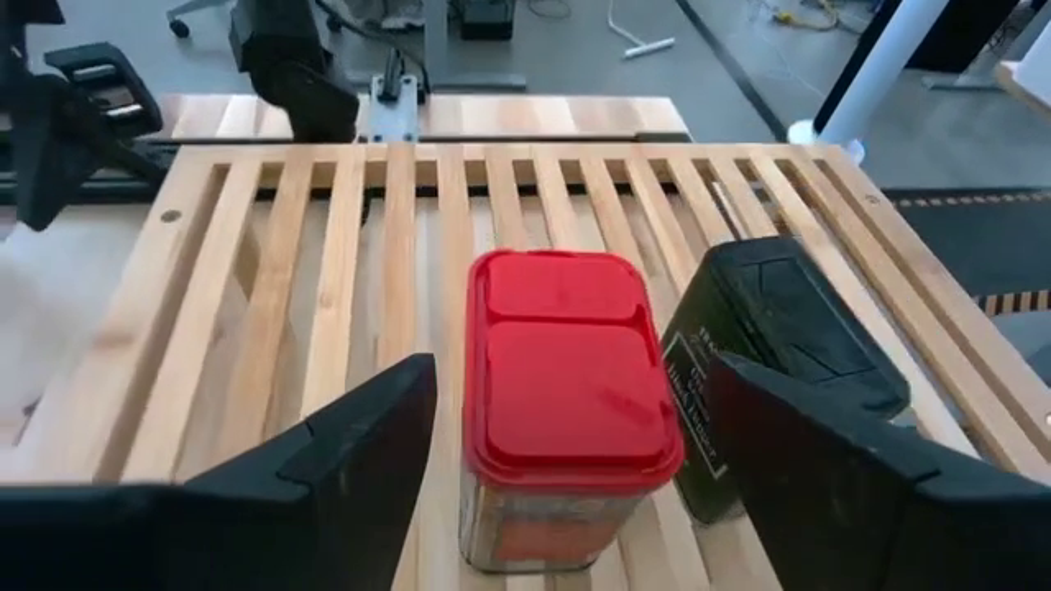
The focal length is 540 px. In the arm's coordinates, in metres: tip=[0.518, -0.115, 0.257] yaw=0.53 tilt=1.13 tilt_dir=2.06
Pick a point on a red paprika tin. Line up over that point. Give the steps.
Red paprika tin: pixel (567, 404)
Spot straight below the gripper: (572, 402)
Error right in the picture ≈ -0.001 m
Error up in the picture ≈ 0.000 m
Picture right, in the arm's axes = (cos(yaw), sin(yaw)) = (cos(0.53), sin(0.53)) = (0.863, 0.506)
Picture up, in the arm's axes = (-sin(yaw), cos(yaw)) = (-0.506, 0.863)
Move = error right · picture right + error up · picture up = -0.001 · (0.863, 0.506) + 0.000 · (-0.506, 0.863) = (-0.001, -0.001) m
Goal = tip + move = (0.518, -0.115) + (-0.001, -0.001) = (0.517, -0.116) m
Length of the move = √((-0.001)² + (-0.001)²) = 0.001 m
Lined up already (within 0.02 m)? 0.001 < 0.02, so yes
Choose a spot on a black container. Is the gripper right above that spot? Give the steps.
Black container: pixel (808, 316)
Spot straight below the gripper: (572, 402)
Error right in the picture ≈ 0.061 m
Error up in the picture ≈ 0.027 m
Picture right, in the arm's axes = (cos(yaw), sin(yaw)) = (cos(0.53), sin(0.53)) = (0.863, 0.506)
Picture up, in the arm's axes = (-sin(yaw), cos(yaw)) = (-0.506, 0.863)
Move = error right · picture right + error up · picture up = 0.061 · (0.863, 0.506) + 0.027 · (-0.506, 0.863) = (0.039, 0.054) m
Goal = tip + move = (0.518, -0.115) + (0.039, 0.054) = (0.557, -0.061) m
Length of the move = √(0.039² + 0.054²) = 0.067 m
Lined up (within 0.02 m)? 0.067 ≥ 0.02, so no
